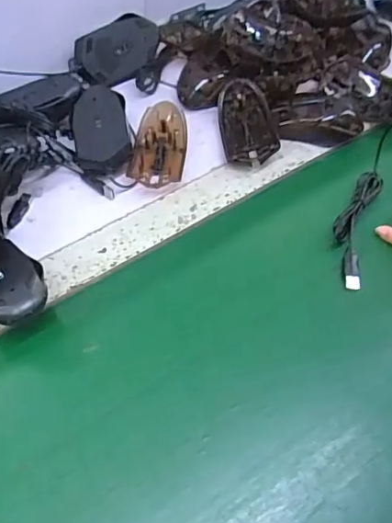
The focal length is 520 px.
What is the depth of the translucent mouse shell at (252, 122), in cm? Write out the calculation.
Endpoints: (238, 78), (255, 166)
True size ≈ 10.4 cm
Apparent size = √((255 − 238)² + (166 − 78)²) = 90 px
Distance from the camera = focal length × true size / apparent size = 520 × 10.4 / 90 = 60.1 cm
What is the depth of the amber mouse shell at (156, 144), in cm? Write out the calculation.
Endpoints: (172, 102), (149, 188)
True size ≈ 10.0 cm
Apparent size = √((172 − 149)² + (188 − 102)²) = 89 px
Distance from the camera = focal length × true size / apparent size = 520 × 10.0 / 89 = 58.4 cm
